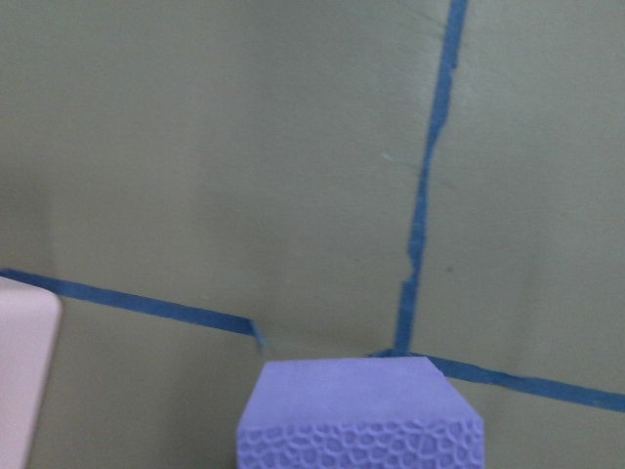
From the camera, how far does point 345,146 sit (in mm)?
278

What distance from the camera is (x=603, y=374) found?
0.842 feet

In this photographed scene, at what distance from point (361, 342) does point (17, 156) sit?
0.832ft

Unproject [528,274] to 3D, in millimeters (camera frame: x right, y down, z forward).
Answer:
(126, 24, 264)

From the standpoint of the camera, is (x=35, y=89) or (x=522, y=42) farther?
(x=35, y=89)

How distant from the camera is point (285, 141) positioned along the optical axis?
28.1 cm

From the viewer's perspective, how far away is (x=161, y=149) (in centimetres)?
28.8

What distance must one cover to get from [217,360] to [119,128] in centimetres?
16.0

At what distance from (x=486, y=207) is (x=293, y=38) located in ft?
0.52

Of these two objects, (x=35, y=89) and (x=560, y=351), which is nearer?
(x=560, y=351)

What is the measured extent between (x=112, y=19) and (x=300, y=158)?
0.516 ft

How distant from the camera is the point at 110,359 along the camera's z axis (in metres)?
0.28

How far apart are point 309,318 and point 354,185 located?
8.5 centimetres

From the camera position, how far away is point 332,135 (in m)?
0.28

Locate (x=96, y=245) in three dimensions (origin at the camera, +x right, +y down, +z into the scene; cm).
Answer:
(-13.9, 0.8, 28.8)

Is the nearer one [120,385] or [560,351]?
[560,351]

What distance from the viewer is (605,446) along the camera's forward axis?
0.834 feet

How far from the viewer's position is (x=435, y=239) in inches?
10.60

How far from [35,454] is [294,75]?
11.40 inches

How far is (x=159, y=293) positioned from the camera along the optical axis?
283mm

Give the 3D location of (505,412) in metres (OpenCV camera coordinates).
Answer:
(0.110, 0.104, 0.260)
